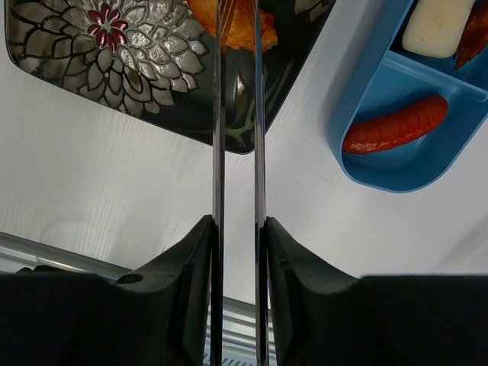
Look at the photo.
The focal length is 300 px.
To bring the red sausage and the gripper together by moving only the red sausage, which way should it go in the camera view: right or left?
Left
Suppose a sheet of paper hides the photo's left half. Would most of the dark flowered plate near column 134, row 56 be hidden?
Yes
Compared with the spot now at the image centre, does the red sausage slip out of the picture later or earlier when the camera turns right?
Later
